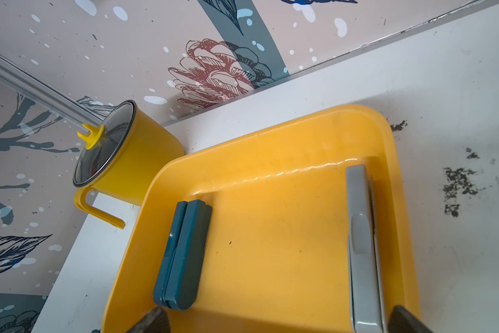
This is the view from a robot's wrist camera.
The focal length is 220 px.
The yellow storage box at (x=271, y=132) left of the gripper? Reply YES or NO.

YES

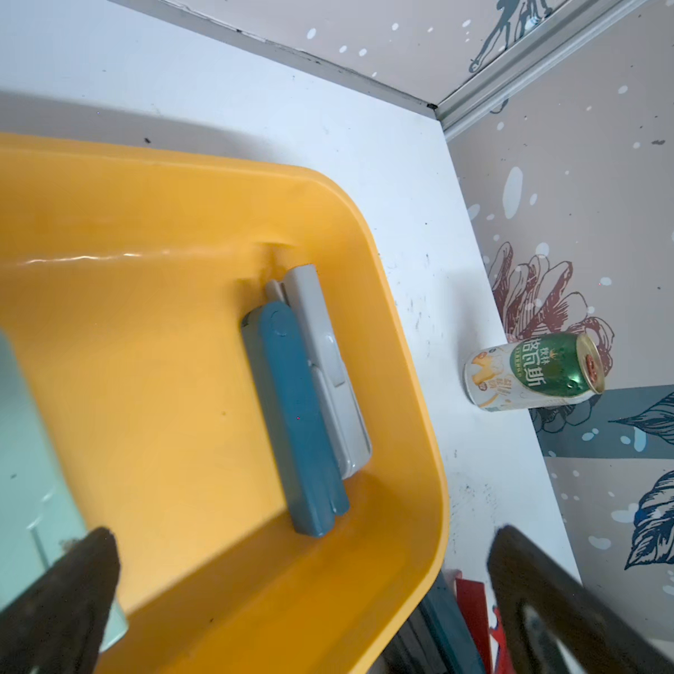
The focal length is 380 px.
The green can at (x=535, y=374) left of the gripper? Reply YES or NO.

NO

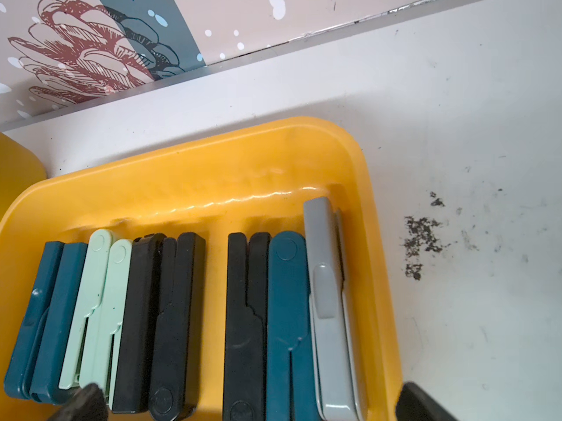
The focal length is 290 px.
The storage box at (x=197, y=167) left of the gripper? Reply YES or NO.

YES

